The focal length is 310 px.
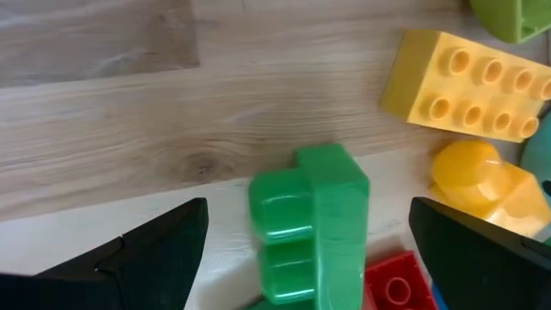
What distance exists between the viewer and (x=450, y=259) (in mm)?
84

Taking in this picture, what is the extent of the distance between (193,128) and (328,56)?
5.5 cm

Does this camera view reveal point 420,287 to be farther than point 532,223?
Yes

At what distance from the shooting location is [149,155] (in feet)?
0.360

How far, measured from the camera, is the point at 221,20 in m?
0.098

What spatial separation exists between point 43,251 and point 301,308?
0.104m

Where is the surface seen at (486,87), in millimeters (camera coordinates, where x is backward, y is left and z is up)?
(-112, -79, 25)

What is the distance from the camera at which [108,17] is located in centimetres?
9.0

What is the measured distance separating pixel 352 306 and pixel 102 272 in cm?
9.7

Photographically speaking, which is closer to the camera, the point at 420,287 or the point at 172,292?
the point at 172,292

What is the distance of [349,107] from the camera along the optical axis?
0.122 metres

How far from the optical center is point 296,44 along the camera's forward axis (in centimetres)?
10.7

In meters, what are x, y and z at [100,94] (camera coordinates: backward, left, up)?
(-0.098, 0.055, 0.019)

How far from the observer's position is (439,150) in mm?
144

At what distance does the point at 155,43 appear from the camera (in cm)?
9.6

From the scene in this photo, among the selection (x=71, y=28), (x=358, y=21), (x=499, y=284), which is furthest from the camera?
(x=358, y=21)

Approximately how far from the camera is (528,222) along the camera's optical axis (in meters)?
0.133

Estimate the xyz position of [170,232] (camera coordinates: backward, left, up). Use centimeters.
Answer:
(-7.8, 2.6, -1.9)

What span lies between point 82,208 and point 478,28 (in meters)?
0.168

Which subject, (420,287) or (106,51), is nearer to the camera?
(106,51)

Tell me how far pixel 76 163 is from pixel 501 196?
163 millimetres

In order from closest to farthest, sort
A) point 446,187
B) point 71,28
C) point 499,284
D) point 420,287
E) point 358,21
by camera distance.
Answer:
point 499,284 → point 71,28 → point 358,21 → point 446,187 → point 420,287

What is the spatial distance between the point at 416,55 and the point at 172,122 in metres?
0.089
